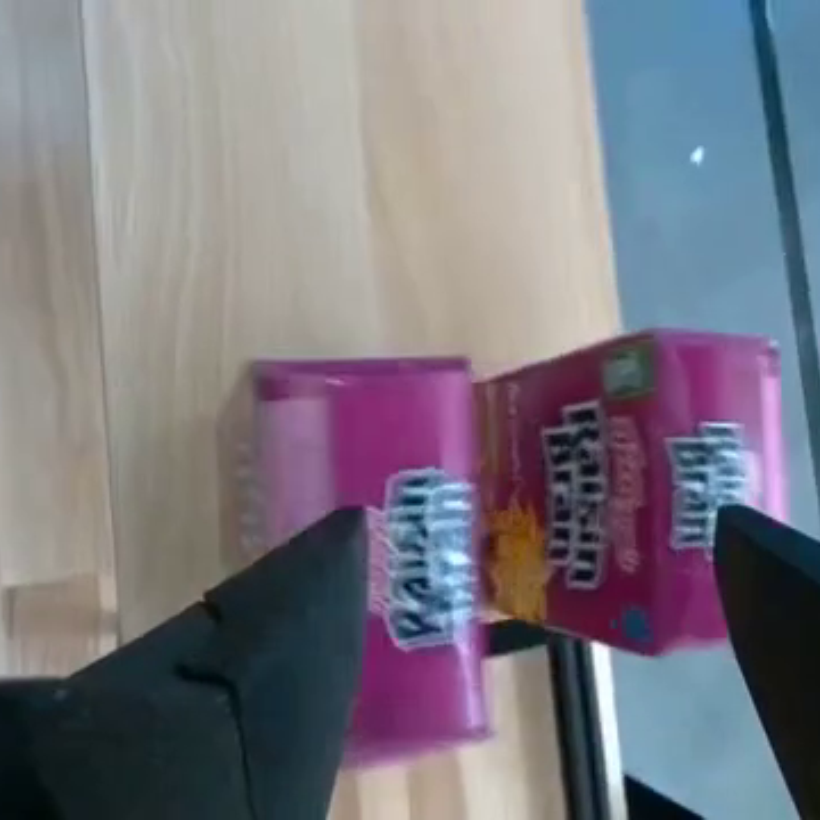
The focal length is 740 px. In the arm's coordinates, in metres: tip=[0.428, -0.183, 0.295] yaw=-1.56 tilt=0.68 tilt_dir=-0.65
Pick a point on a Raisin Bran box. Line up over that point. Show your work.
Raisin Bran box: pixel (632, 429)
Spot straight below the gripper: (244, 530)
Offset right in the picture ≈ 0.043 m
Offset up in the picture ≈ 0.024 m
Picture right, in the arm's axes = (cos(yaw), sin(yaw)) = (cos(-1.56), sin(-1.56)) = (0.011, -1.000)
Picture up, in the arm's axes = (-sin(yaw), cos(yaw)) = (1.000, 0.011)
Move = offset right * picture right + offset up * picture up = 0.043 * (0.011, -1.000) + 0.024 * (1.000, 0.011) = (0.024, -0.043) m
New position = tip + move = (0.428, -0.183) + (0.024, -0.043) = (0.452, -0.226) m
Length of the move = sqrt(0.024^2 + (-0.043)^2) = 0.049 m
Lined up before moving (within 0.02 m)? 0.049 >= 0.02, so no
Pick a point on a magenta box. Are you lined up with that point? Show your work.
Magenta box: pixel (372, 424)
Spot straight below the gripper: (244, 530)
Offset right in the picture ≈ -0.004 m
Offset up in the picture ≈ 0.026 m
Picture right, in the arm's axes = (cos(yaw), sin(yaw)) = (cos(-1.56), sin(-1.56)) = (0.011, -1.000)
Picture up, in the arm's axes = (-sin(yaw), cos(yaw)) = (1.000, 0.011)
Move = offset right * picture right + offset up * picture up = -0.004 * (0.011, -1.000) + 0.026 * (1.000, 0.011) = (0.026, 0.004) m
New position = tip + move = (0.428, -0.183) + (0.026, 0.004) = (0.454, -0.179) m
Length of the move = sqrt(0.026^2 + 0.004^2) = 0.026 m
Lined up (within 0.02 m)? 0.026 >= 0.02, so no
